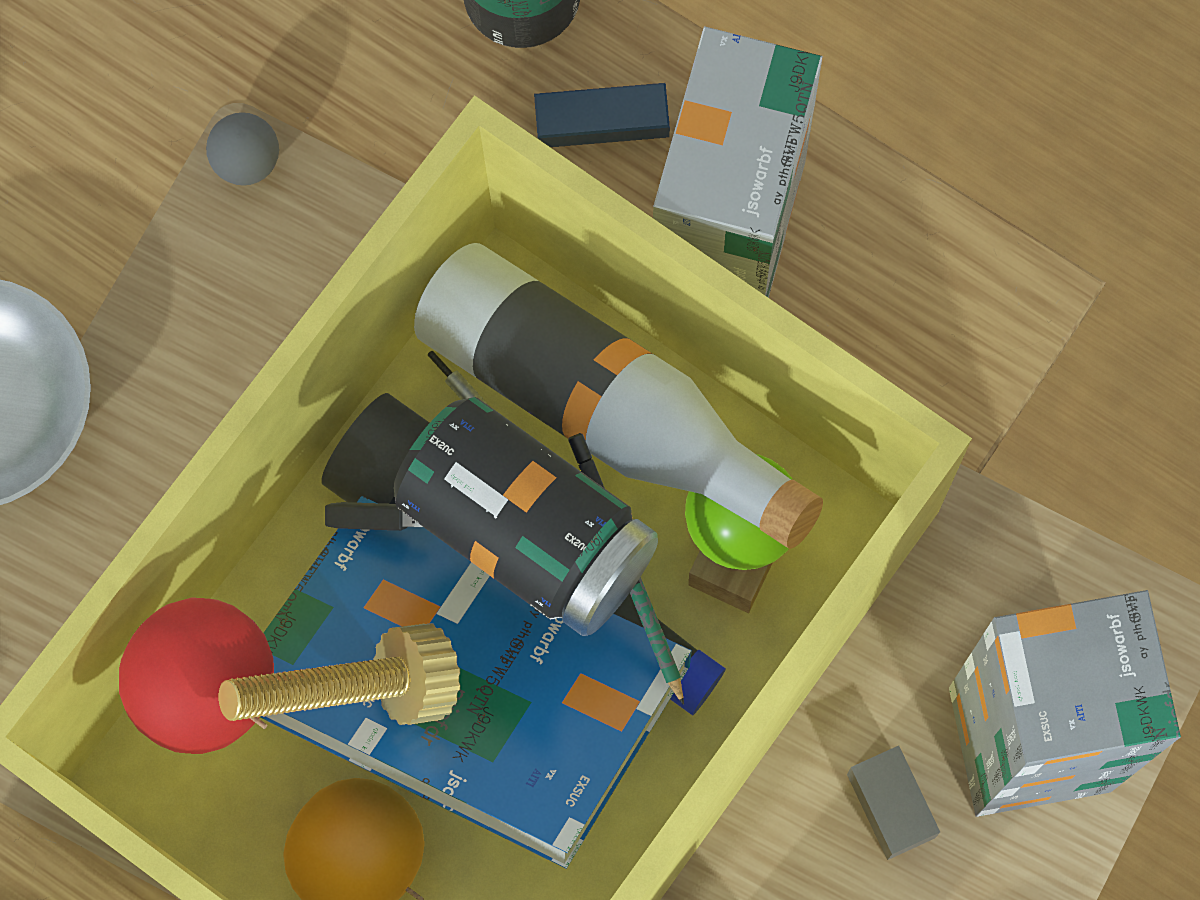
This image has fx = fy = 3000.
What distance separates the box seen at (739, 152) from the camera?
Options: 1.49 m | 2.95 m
1.49 m
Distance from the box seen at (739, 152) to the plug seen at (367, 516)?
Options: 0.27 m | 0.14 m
0.27 m
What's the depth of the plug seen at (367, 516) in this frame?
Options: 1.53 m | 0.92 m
1.53 m
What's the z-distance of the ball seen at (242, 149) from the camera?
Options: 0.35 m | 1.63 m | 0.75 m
1.63 m
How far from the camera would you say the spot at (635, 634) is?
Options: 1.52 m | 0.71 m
1.52 m
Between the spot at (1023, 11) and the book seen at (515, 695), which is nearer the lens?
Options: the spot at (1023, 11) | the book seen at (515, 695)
the book seen at (515, 695)
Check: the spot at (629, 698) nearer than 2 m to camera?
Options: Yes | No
Yes
